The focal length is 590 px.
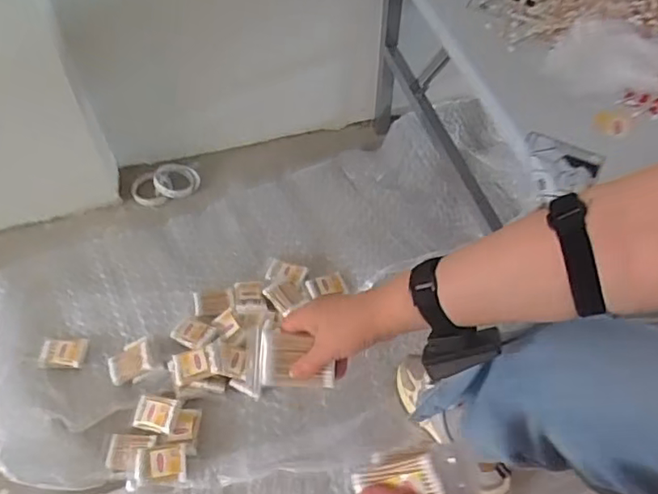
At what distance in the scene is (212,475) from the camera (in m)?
0.918

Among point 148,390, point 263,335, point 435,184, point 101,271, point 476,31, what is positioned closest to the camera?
point 263,335

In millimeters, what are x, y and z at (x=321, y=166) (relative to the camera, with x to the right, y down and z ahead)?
(-16, -171, 1254)

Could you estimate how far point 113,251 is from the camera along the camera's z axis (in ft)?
3.725

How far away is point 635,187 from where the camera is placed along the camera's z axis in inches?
15.75

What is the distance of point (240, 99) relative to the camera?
1.254m

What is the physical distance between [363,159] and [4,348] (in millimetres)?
765

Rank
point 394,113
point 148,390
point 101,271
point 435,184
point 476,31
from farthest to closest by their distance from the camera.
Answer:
point 394,113
point 435,184
point 101,271
point 148,390
point 476,31

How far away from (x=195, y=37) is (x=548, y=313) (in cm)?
85.4

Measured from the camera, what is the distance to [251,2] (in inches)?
41.00

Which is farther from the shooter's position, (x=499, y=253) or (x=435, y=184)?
(x=435, y=184)

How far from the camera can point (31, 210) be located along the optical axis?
118.1 cm

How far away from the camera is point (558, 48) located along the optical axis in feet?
2.673

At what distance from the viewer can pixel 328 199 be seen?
122.8 centimetres

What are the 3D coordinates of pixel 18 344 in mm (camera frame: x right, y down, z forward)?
(-536, 168, 1014)

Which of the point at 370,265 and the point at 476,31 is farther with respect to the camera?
the point at 370,265

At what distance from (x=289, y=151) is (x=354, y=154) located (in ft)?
0.558

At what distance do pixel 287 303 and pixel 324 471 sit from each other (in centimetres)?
29.5

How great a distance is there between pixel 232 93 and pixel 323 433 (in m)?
0.714

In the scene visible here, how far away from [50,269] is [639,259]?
3.342ft

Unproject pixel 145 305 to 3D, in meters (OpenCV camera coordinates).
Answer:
(-0.338, 0.107, 1.077)

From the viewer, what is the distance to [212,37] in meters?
1.087

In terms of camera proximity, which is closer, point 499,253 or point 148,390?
point 499,253
